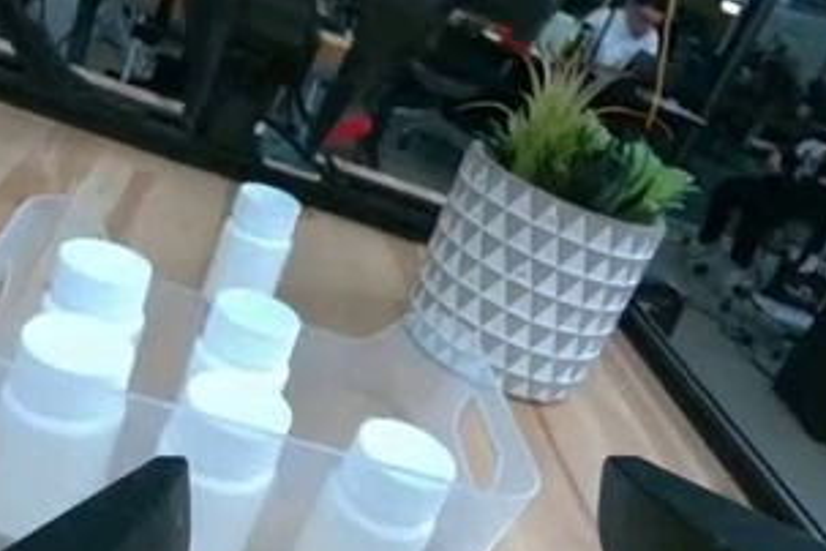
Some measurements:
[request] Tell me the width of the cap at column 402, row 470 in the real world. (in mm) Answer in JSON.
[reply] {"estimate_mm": 36}
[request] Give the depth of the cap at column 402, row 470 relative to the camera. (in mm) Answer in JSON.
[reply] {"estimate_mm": 280}
